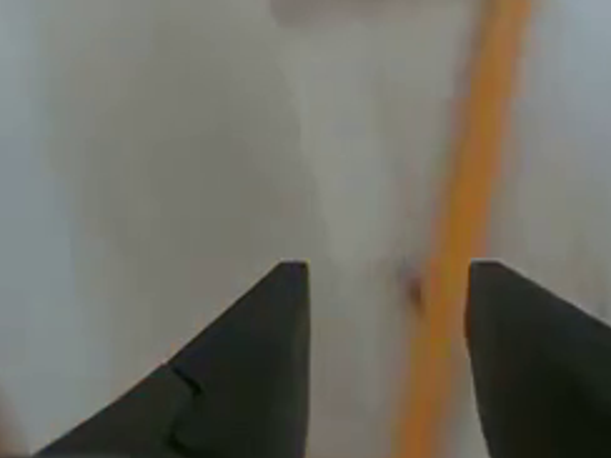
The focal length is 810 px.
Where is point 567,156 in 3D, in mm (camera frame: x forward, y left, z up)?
(139, -45, 13)

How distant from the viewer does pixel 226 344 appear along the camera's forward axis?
0.263 ft

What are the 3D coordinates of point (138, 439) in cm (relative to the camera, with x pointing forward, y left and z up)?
(6.2, 1.2, -1.6)

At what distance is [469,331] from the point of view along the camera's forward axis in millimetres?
108

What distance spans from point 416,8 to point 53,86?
0.065 metres

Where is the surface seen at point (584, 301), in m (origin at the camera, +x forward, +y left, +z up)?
(0.143, -0.049, -0.012)

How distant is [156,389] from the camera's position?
0.232 feet

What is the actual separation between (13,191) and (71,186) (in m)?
0.010

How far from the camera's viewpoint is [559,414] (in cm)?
7.8

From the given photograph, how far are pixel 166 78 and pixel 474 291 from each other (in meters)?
0.068

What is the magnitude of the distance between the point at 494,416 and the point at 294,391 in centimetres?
2.8

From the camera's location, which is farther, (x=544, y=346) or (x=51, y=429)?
(x=51, y=429)

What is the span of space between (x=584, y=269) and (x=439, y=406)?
0.115ft

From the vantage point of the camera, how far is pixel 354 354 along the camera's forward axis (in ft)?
0.479

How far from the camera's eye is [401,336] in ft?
0.473

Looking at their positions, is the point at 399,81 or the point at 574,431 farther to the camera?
the point at 399,81

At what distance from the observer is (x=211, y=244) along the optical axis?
0.144 meters

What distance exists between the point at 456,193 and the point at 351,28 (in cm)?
3.4

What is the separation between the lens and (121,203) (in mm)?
144

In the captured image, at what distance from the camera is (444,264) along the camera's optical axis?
14.0cm
